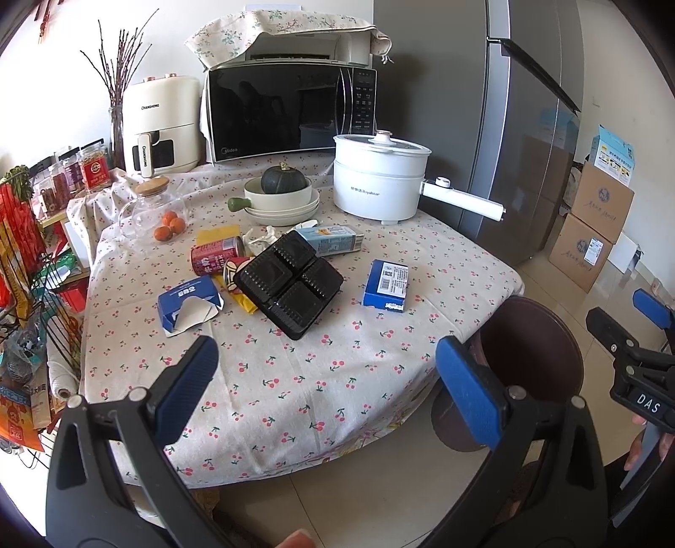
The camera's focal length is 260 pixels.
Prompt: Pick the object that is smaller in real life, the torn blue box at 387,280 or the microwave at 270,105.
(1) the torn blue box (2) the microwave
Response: (1)

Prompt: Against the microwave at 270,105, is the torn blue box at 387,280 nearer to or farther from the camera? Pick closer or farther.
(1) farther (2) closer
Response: (2)

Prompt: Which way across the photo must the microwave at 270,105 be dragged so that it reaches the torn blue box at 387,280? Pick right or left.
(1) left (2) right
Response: (2)

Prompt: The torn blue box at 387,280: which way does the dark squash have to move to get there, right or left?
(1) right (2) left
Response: (1)

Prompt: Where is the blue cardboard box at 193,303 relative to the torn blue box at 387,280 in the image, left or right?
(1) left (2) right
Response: (1)

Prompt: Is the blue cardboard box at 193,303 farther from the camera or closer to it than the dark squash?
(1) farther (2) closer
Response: (2)

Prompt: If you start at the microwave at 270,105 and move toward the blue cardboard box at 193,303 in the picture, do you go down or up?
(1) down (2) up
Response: (1)

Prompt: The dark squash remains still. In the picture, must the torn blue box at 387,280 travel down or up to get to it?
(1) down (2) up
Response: (2)

